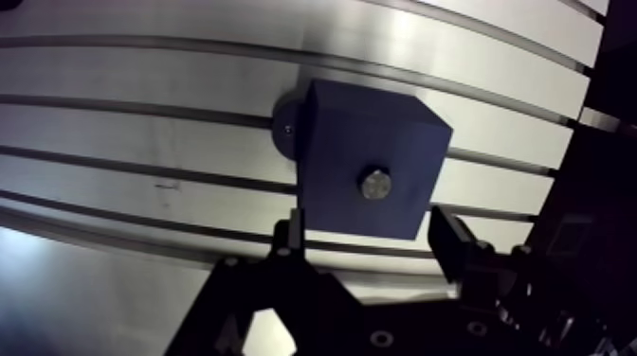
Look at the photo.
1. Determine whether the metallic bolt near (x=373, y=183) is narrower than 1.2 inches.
Yes.
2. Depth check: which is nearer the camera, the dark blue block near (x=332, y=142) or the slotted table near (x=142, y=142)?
The dark blue block.
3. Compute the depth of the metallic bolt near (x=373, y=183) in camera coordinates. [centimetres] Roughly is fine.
Approximately 19 centimetres.
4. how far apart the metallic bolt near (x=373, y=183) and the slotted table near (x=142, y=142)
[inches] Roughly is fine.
Approximately 7 inches.
